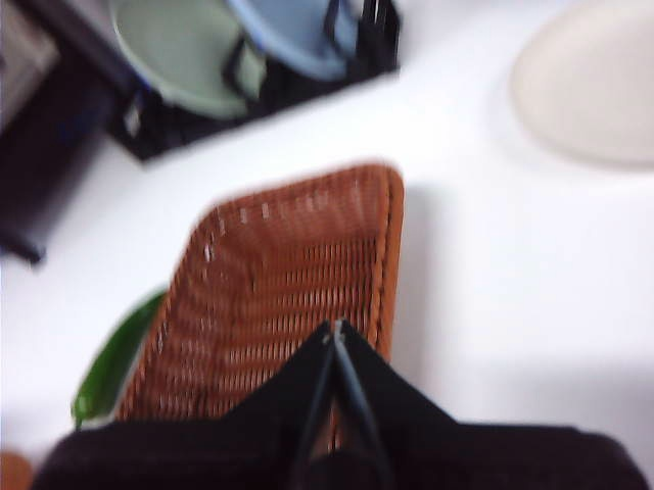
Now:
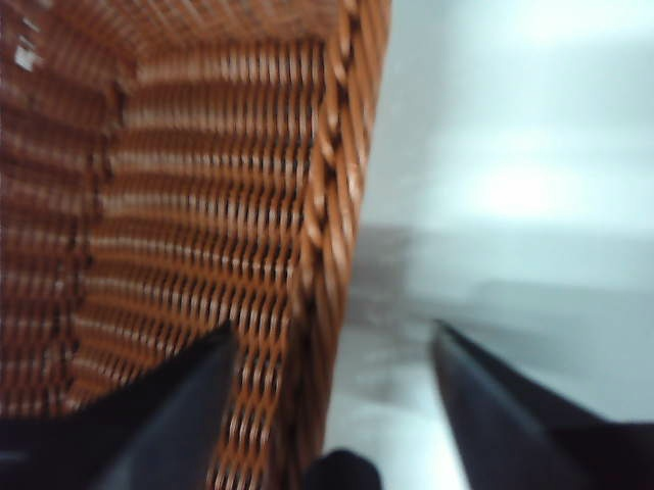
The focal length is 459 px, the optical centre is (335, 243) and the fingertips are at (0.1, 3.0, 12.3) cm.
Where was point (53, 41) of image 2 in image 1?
[221, 248]
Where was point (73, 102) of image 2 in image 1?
[226, 276]
